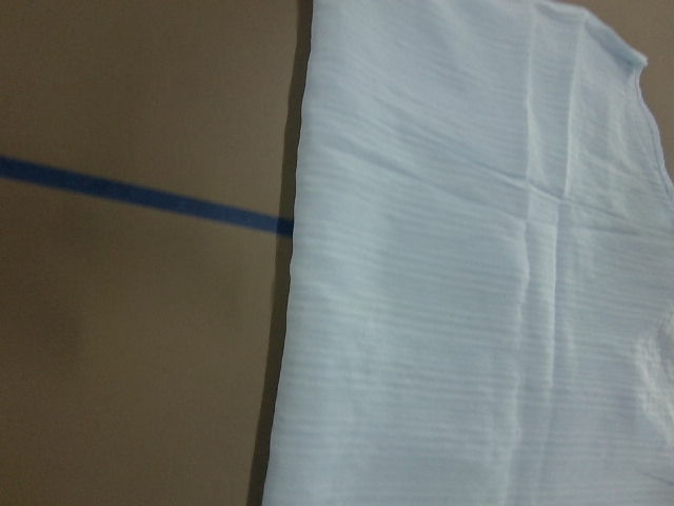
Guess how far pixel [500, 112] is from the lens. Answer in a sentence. Pixel [500, 112] sits 33.9 cm from the camera.
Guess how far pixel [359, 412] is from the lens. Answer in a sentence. Pixel [359, 412] sits 26.6 cm from the camera.
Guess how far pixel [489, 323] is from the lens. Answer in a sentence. Pixel [489, 323] sits 30.8 cm from the camera.
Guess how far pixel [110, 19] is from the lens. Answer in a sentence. Pixel [110, 19] sits 24.2 cm from the camera.
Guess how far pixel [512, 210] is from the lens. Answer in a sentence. Pixel [512, 210] sits 33.1 cm from the camera.
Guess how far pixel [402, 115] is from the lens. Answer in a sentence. Pixel [402, 115] sits 30.5 cm from the camera.
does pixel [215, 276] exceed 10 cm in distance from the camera yes
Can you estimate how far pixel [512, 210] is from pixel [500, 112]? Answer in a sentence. From pixel [500, 112] to pixel [512, 210] it is 6.9 cm.
